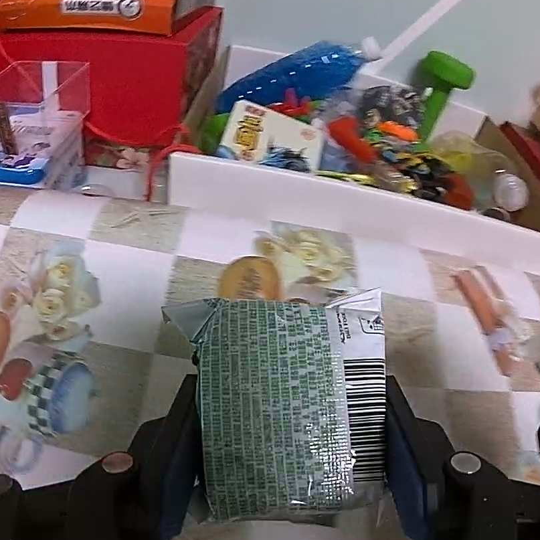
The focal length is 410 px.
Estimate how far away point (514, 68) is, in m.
0.495
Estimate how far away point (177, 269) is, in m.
0.254
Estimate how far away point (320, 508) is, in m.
0.091
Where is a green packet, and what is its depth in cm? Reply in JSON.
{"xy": [279, 365], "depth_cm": 10.3}
